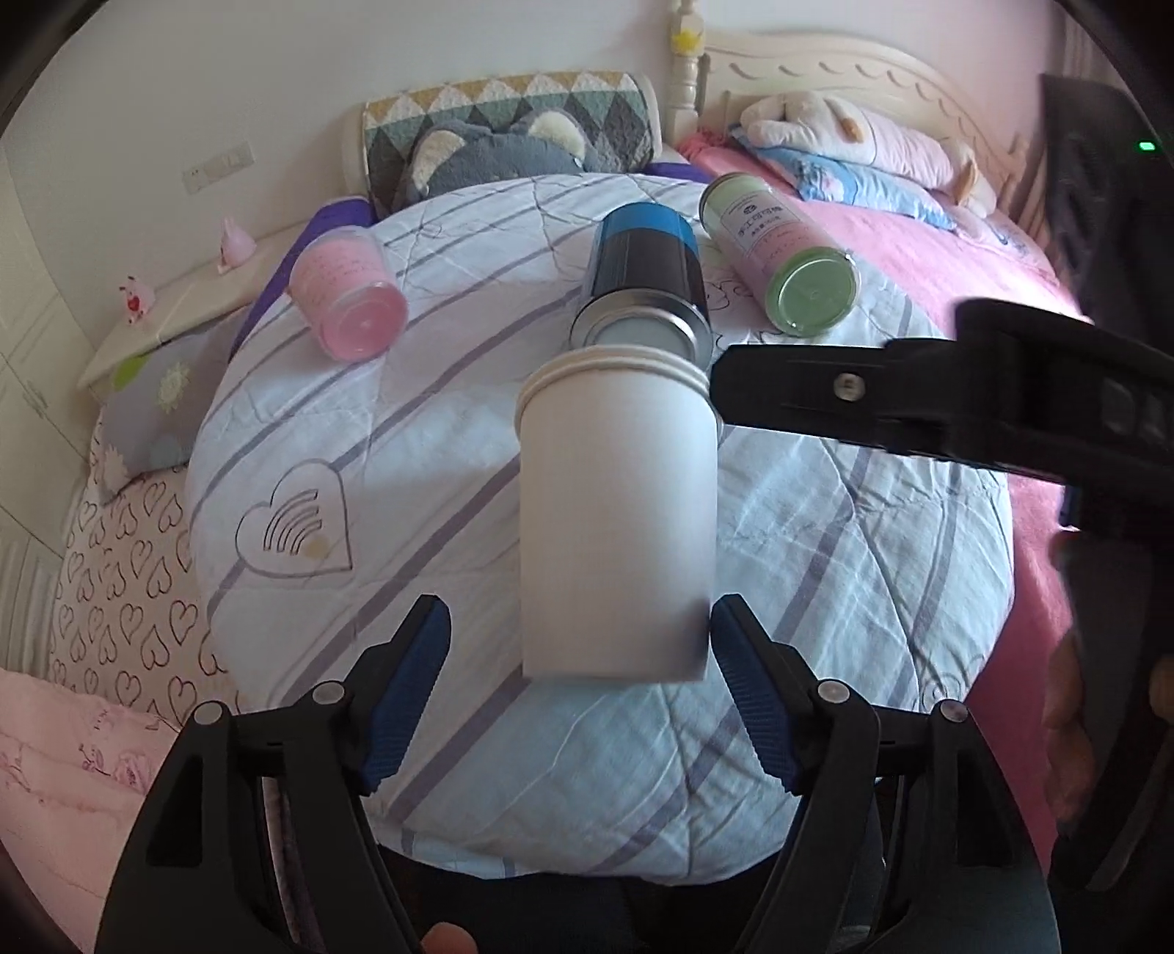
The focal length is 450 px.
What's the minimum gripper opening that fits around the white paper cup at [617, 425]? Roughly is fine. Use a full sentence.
Edge to edge, the white paper cup at [617, 425] spans 0.06 metres.
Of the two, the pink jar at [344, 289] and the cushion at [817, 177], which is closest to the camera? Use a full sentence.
Of the pink jar at [344, 289] and the cushion at [817, 177], the lower depth value goes to the pink jar.
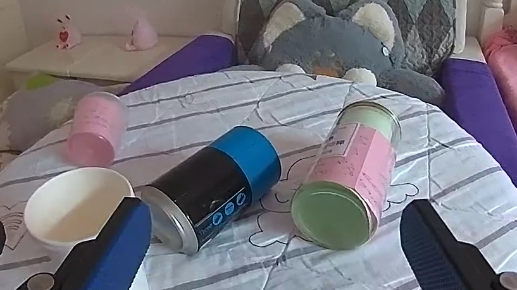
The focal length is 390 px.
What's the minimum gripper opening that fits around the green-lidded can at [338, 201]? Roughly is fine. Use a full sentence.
Edge to edge, the green-lidded can at [338, 201] spans 0.06 metres.
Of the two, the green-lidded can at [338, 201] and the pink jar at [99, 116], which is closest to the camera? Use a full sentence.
Of the green-lidded can at [338, 201] and the pink jar at [99, 116], the lower depth value goes to the green-lidded can.
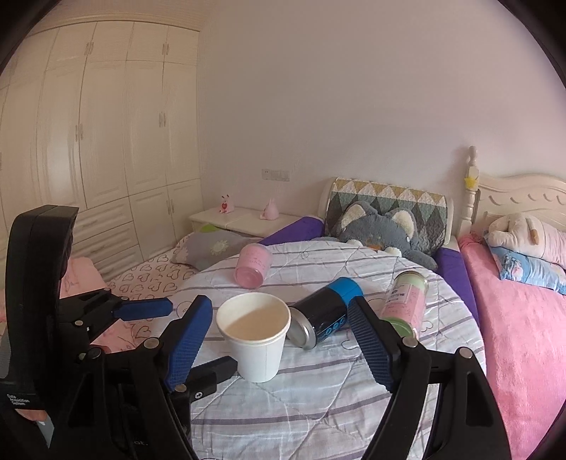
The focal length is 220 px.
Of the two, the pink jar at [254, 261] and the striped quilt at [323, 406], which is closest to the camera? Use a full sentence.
Of the pink jar at [254, 261] and the striped quilt at [323, 406], the lower depth value goes to the striped quilt.
